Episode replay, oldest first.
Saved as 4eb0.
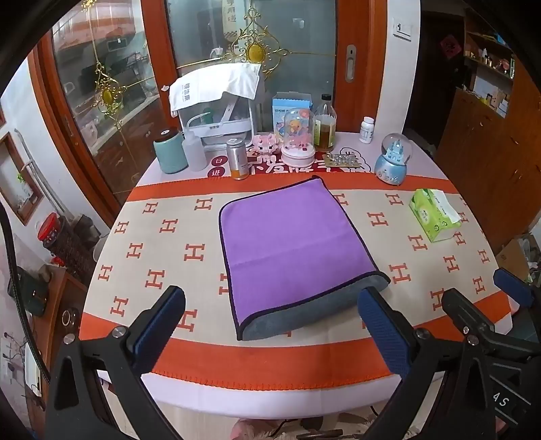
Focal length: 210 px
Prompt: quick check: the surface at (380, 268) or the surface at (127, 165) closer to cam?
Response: The surface at (380, 268)

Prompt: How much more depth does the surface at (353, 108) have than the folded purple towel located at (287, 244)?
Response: About 0.271 meters

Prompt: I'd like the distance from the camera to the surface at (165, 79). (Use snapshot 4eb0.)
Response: About 0.568 meters

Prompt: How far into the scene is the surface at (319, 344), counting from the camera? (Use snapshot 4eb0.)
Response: About 0.306 meters

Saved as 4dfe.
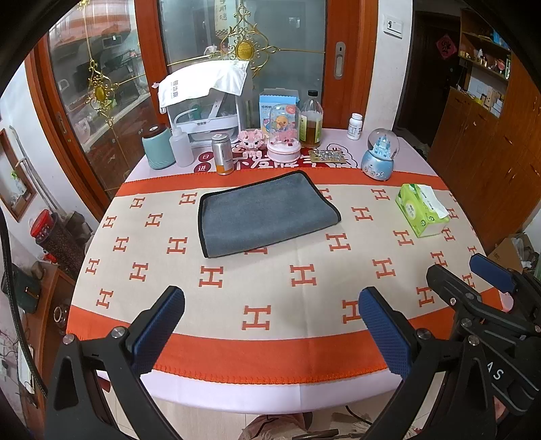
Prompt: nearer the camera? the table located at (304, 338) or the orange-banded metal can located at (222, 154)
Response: The table

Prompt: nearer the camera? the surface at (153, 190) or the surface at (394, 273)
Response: The surface at (394, 273)

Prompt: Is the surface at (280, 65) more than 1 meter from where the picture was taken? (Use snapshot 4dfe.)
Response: No

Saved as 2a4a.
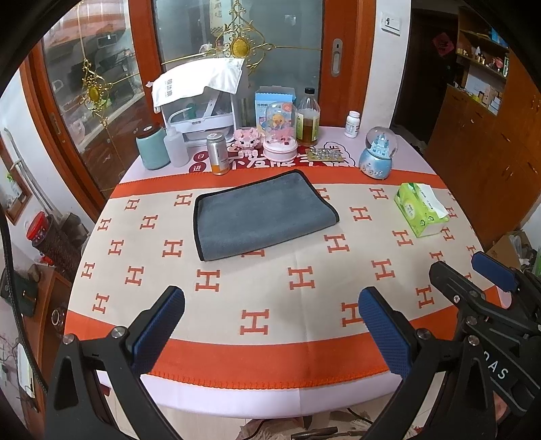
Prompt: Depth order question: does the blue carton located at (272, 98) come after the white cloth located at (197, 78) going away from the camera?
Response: Yes

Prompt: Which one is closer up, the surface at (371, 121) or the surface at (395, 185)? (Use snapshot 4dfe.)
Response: The surface at (395, 185)

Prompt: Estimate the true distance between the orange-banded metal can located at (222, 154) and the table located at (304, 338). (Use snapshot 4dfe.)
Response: About 0.480 meters

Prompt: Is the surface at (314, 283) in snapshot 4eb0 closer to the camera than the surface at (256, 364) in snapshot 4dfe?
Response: No

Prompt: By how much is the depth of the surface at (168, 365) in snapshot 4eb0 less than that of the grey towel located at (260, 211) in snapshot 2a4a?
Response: 0.178 meters

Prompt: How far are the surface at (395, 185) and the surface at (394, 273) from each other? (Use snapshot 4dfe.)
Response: About 0.309 meters

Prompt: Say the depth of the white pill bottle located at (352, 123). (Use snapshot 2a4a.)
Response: About 0.662 meters

